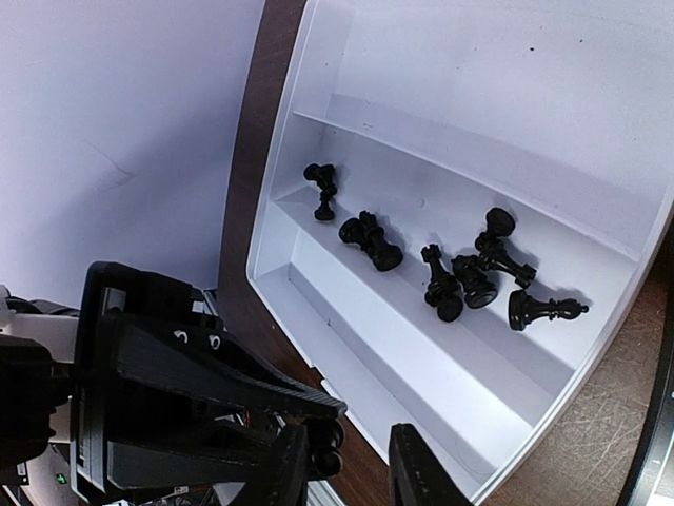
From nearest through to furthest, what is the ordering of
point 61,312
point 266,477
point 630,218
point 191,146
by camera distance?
point 266,477
point 630,218
point 61,312
point 191,146

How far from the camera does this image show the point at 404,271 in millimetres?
226

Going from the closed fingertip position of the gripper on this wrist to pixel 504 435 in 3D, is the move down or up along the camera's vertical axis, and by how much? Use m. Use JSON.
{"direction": "down", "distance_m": 0.047}

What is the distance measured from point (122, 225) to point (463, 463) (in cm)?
54.4

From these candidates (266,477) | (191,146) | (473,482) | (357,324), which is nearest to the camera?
(266,477)

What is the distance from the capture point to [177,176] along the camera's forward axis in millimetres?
498

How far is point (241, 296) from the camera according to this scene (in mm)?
475

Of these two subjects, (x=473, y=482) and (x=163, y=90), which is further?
(x=163, y=90)

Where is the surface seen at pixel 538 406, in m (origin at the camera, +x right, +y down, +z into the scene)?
(0.090, 0.072, 0.137)

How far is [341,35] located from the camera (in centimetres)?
26.4

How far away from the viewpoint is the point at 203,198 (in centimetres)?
53.3

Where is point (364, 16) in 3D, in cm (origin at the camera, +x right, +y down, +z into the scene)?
(1.8, -19.0, 24.7)

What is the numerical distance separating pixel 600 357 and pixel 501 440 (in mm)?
75

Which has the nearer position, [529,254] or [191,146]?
[529,254]

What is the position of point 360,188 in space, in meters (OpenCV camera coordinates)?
(0.013, -0.046, 0.260)

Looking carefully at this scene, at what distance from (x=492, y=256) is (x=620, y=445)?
11.7cm

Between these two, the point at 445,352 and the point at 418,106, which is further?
the point at 418,106

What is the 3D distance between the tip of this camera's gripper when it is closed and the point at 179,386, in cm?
5.5

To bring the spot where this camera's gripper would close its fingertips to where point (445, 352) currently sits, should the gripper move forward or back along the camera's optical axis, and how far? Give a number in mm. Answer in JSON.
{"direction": "forward", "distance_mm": 72}

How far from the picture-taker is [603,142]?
0.124m

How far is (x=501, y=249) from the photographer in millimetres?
164

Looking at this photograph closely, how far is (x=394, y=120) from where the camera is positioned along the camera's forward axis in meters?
0.229

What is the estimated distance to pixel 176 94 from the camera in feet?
1.458

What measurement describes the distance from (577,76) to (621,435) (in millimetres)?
170

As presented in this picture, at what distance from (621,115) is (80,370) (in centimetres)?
24.4

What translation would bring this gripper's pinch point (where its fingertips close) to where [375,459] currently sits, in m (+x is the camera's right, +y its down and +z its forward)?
(0.025, 0.116, 0.166)

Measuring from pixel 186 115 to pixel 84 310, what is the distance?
0.437 metres
